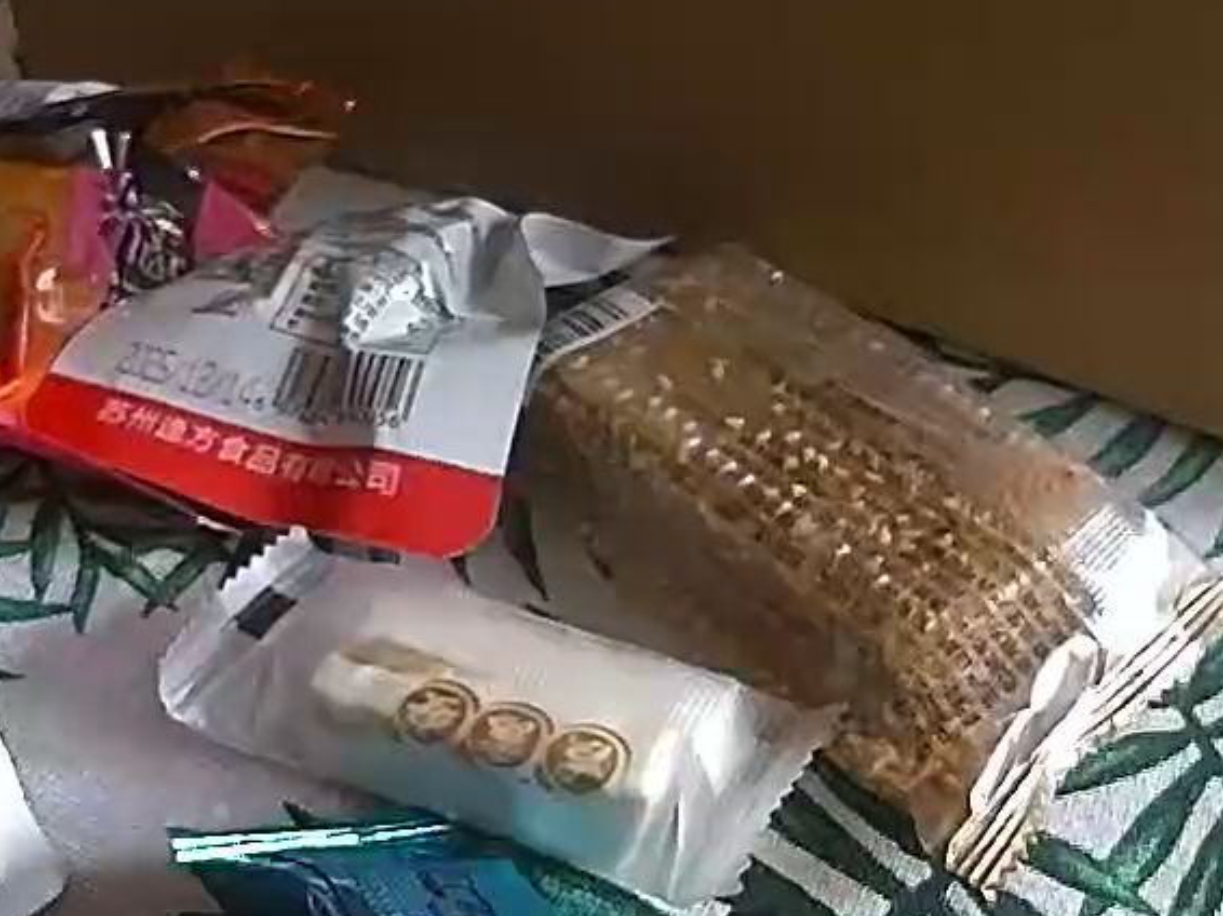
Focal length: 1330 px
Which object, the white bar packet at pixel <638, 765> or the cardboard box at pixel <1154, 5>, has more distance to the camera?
the cardboard box
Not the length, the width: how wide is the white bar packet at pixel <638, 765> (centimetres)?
2.3 cm
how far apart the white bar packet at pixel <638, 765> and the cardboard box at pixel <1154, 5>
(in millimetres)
122 mm
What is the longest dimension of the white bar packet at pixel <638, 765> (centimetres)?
6.6 cm
